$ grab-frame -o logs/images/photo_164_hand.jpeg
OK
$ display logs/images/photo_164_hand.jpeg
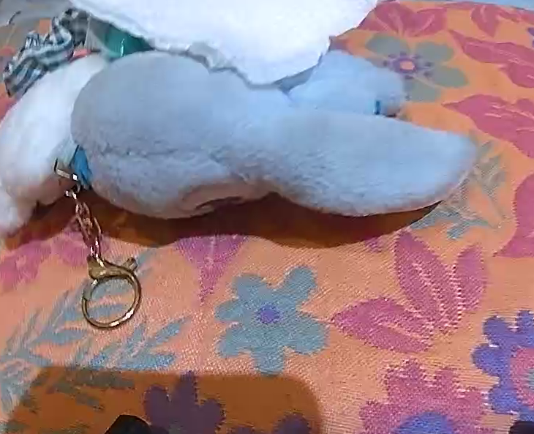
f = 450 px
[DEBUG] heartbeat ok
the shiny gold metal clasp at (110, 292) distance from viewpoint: 5.8 inches
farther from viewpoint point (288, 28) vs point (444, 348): Point (288, 28)
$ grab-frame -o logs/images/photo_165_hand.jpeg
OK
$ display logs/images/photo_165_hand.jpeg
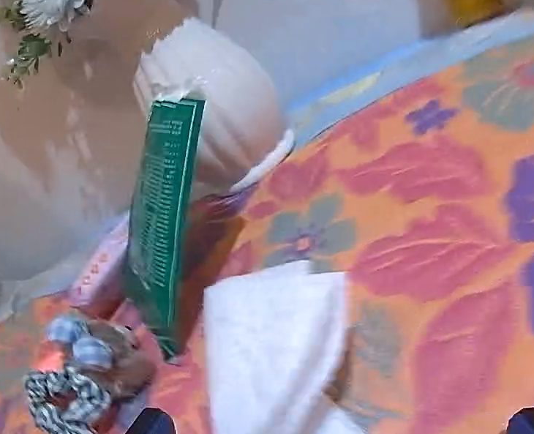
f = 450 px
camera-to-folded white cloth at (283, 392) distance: 5.4 inches
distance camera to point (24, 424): 11.5 inches
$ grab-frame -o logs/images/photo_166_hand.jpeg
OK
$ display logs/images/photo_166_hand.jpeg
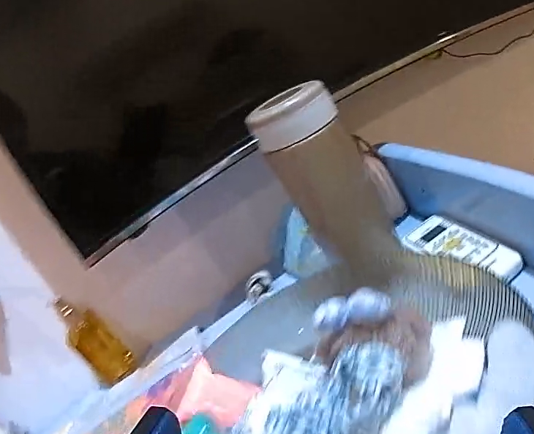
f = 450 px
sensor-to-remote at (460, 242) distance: 15.3 inches
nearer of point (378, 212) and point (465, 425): Point (465, 425)
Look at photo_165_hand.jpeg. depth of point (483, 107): 8.7 inches
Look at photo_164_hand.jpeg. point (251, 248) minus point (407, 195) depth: 0.9 inches
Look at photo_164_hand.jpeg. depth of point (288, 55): 5.7 inches
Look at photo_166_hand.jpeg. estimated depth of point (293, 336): 14.4 inches
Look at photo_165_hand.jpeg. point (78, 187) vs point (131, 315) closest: Point (131, 315)
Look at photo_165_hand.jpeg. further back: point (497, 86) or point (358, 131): Point (358, 131)
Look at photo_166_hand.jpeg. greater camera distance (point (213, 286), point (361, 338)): Point (213, 286)
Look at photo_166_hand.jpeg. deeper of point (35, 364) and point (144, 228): Point (35, 364)
